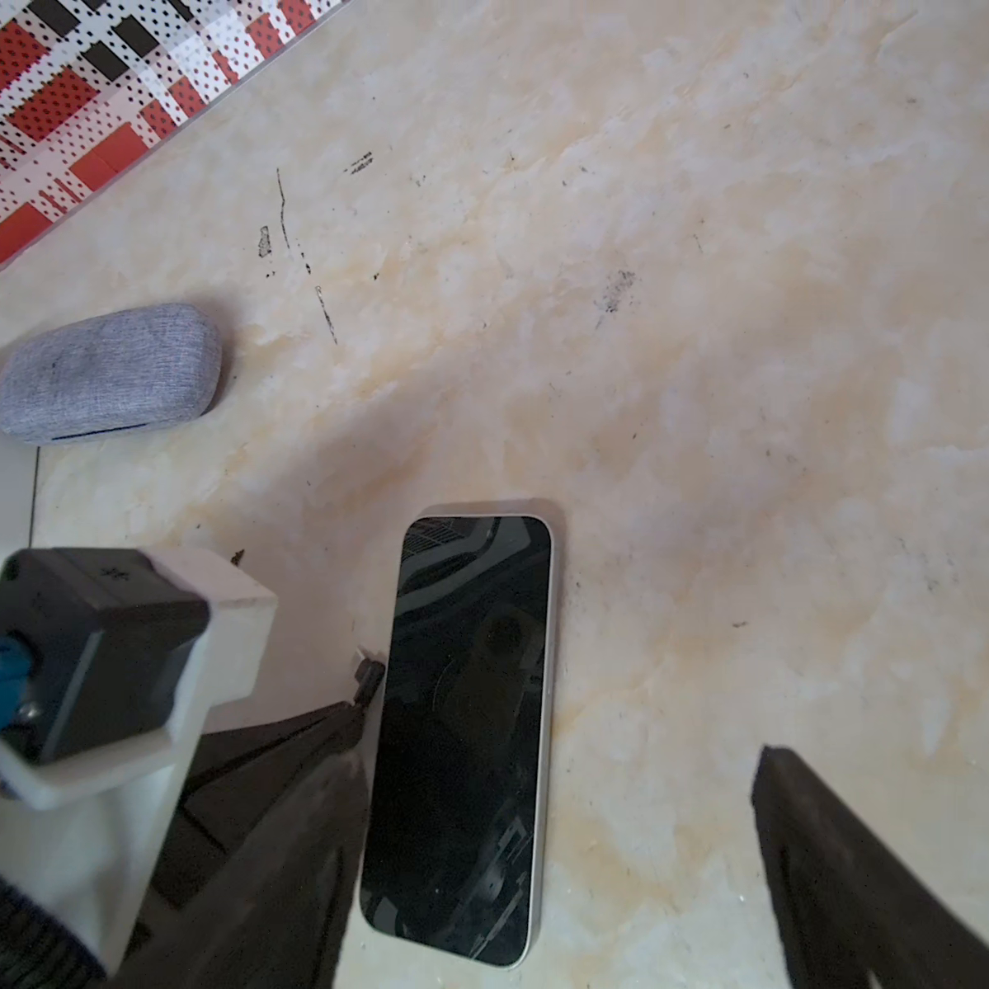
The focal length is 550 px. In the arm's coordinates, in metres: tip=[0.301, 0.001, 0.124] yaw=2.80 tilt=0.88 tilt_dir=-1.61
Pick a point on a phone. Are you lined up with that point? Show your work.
Phone: at (450, 874)
Going straight down, the gripper lands at: (662, 759)
Offset right in the picture ~ -0.080 m
Offset up in the picture ~ -0.039 m
Picture right, in the arm's axes = (cos(yaw), sin(yaw)) = (cos(2.80), sin(2.80)) = (-0.942, 0.335)
Picture up, in the arm's axes = (-sin(yaw), cos(yaw)) = (-0.335, -0.942)
Move = offset right * picture right + offset up * picture up = -0.080 * (-0.942, 0.335) + (-0.039) * (-0.335, -0.942) = (0.088, 0.010) m
Goal = tip + move = (0.301, 0.001) + (0.088, 0.010) = (0.389, 0.011) m
Distance to move = sqrt(0.088**2 + 0.010**2) = 0.089 m
Lined up (within 0.02 m)? 0.089 >= 0.02, so no
